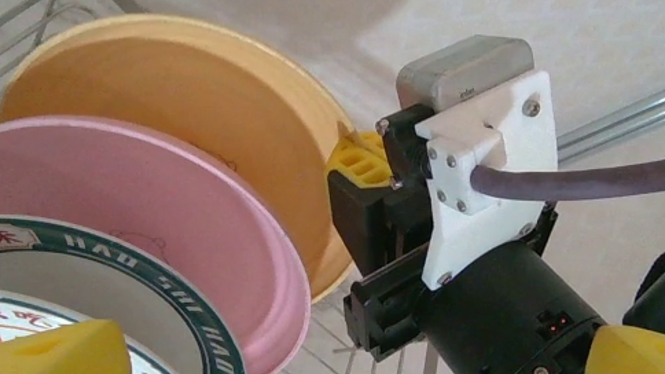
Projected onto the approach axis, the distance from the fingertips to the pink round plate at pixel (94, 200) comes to 15 centimetres.
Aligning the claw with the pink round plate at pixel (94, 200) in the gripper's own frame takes 13 centimetres left and 6 centimetres down.
